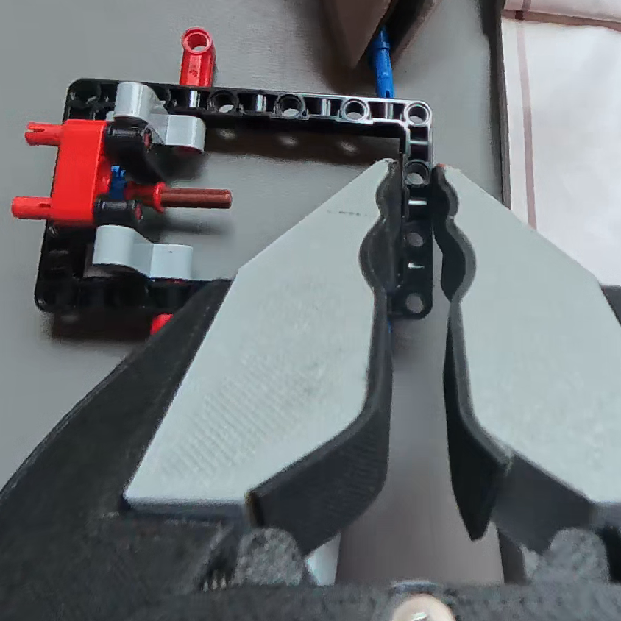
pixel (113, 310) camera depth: 14 cm
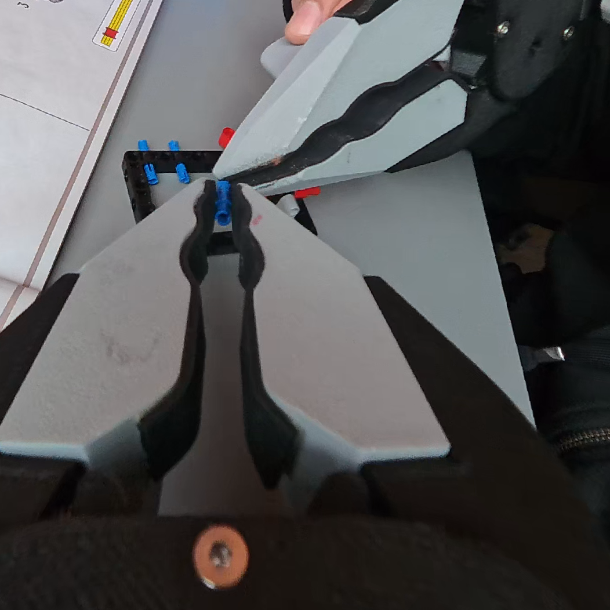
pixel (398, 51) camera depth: 15 cm
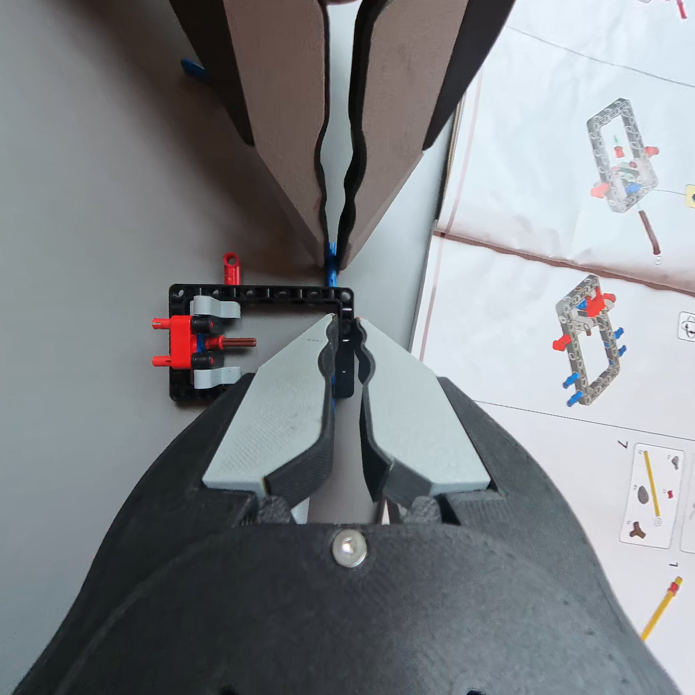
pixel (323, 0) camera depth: 7 cm
